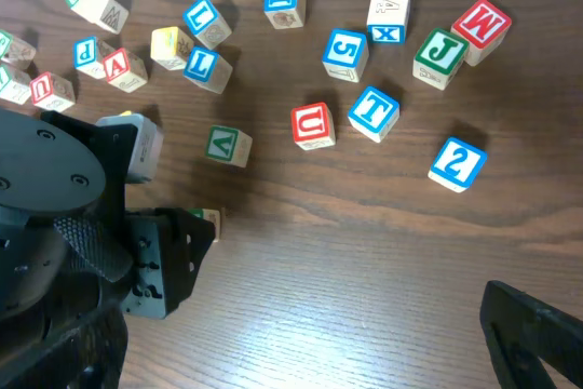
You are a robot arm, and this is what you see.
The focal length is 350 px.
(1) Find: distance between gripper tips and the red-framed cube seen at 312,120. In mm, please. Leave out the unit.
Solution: 218
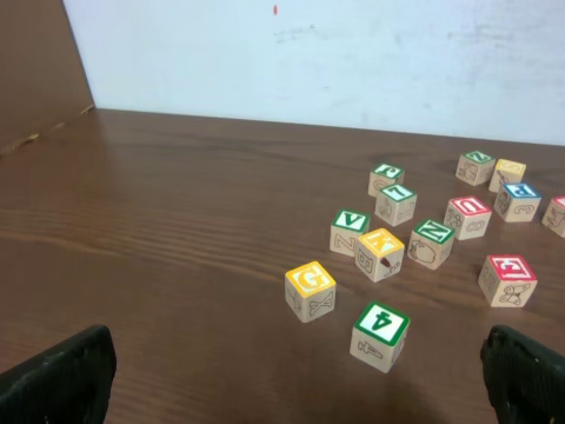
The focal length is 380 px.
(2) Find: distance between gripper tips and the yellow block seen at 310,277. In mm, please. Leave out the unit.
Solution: 202
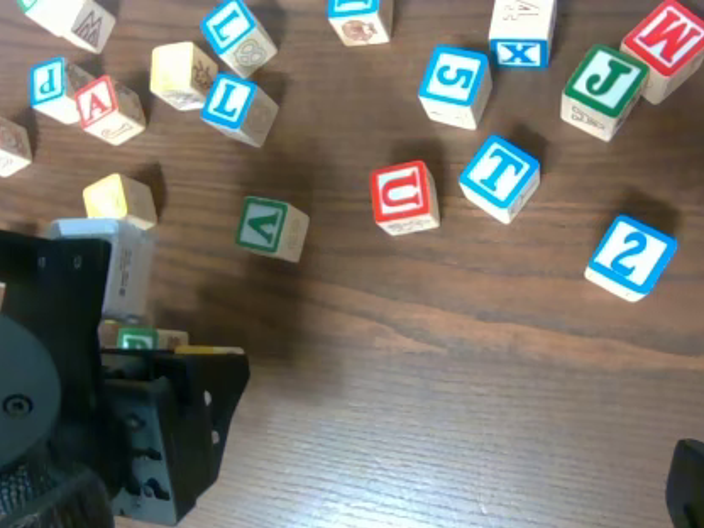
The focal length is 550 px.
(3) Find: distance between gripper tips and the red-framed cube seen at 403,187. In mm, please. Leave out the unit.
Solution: 218
